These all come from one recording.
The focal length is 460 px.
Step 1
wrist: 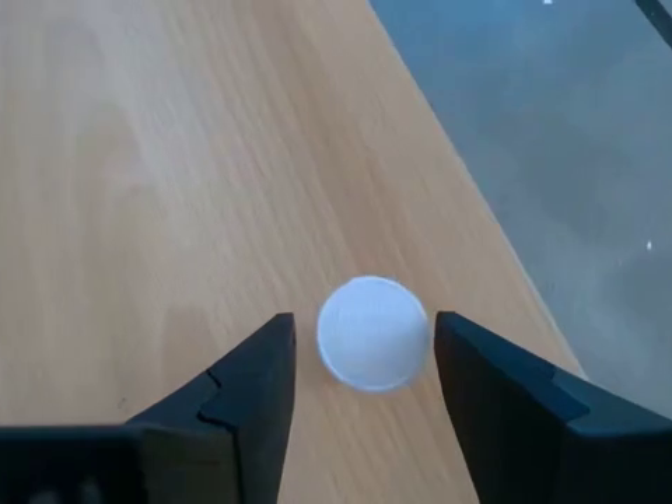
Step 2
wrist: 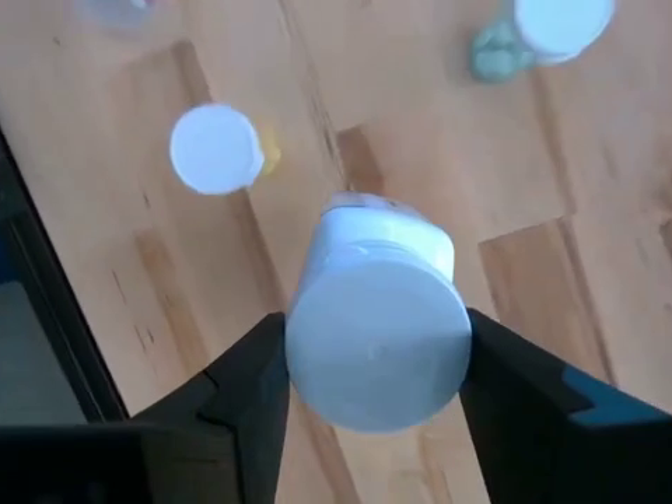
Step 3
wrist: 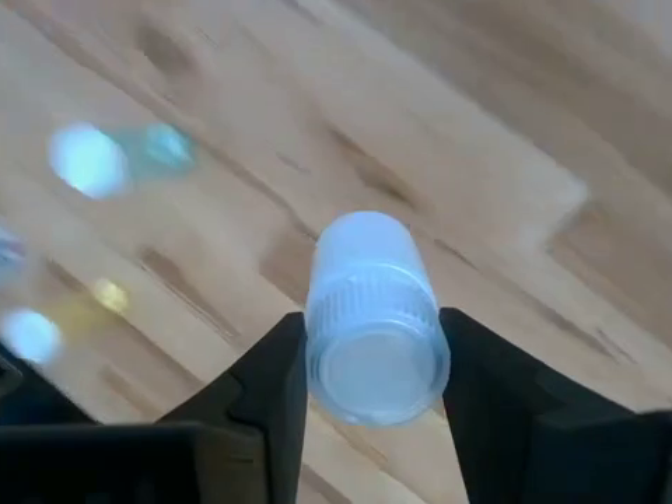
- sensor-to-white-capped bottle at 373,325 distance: 0.09 metres.
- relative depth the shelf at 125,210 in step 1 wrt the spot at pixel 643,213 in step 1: -1.07 metres.
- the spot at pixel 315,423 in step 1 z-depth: 0.16 metres.
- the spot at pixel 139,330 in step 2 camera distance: 0.21 metres.
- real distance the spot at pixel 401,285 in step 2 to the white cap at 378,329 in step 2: 0.01 metres.
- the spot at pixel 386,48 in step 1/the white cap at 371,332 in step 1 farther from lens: The spot at pixel 386,48 in step 1.
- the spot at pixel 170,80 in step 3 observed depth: 0.23 metres.
